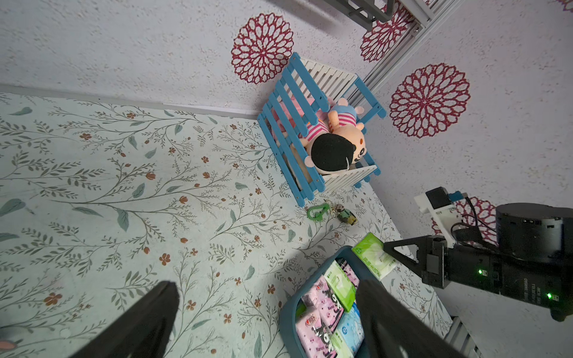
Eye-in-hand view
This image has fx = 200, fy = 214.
> How should the green carabiner located at [317, 218] be displaced, using the camera's left/right, up/down and forward/back directions, so that it sits where the green pack located at [380, 262] is?
(a) left: 105 mm, then up: 63 mm, then back: 124 mm
(b) right: 105 mm, then down: 63 mm, then back: 124 mm
(c) right: 105 mm, then up: 63 mm, then back: 124 mm
(d) left: 105 mm, then down: 63 mm, then back: 124 mm
b
> Does the green pack come in narrower than 20 mm?
(a) Yes
(b) No
b
